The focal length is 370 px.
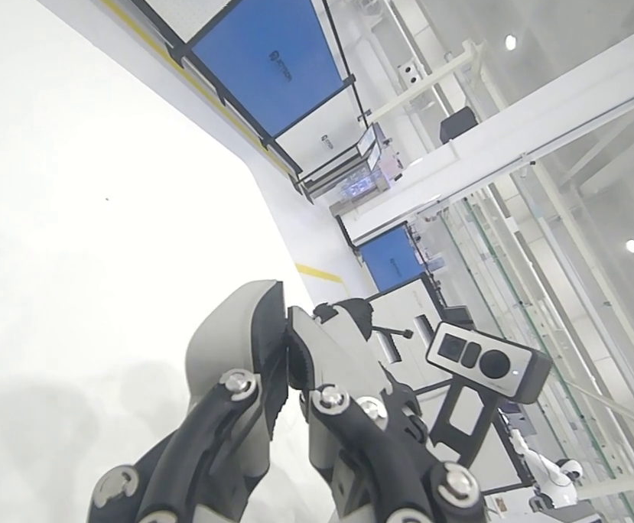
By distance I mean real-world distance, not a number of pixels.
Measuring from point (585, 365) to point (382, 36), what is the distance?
5.608m

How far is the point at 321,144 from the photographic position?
12.123 feet

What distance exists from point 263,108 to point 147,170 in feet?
9.088

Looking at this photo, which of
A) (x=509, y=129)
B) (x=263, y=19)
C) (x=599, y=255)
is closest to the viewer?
(x=263, y=19)

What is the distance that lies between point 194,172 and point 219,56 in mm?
2215

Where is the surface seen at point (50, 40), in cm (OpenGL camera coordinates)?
(-24.3, 19.9, -31.8)

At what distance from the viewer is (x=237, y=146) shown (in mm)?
2537

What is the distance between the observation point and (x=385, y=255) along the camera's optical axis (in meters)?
4.617

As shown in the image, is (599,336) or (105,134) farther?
(599,336)

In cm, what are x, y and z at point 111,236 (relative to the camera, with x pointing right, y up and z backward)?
(-16.7, 2.0, -26.8)

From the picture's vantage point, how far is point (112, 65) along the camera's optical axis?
0.401 m

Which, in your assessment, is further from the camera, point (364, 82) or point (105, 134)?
point (364, 82)

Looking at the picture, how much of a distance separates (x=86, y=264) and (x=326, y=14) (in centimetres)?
293.7

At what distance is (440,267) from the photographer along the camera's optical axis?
17.056ft

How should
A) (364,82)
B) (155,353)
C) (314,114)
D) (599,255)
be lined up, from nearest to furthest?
(155,353), (314,114), (599,255), (364,82)

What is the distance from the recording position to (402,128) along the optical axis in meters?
5.539

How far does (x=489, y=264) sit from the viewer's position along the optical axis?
17.412 ft

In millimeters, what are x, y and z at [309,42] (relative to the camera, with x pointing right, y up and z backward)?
(-67, 1455, -2535)

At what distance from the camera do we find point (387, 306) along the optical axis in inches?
49.26

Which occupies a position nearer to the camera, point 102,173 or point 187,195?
point 102,173

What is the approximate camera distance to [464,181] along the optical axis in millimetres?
3954

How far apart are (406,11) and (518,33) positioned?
1.986m

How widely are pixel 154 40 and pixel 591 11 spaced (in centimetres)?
395.9
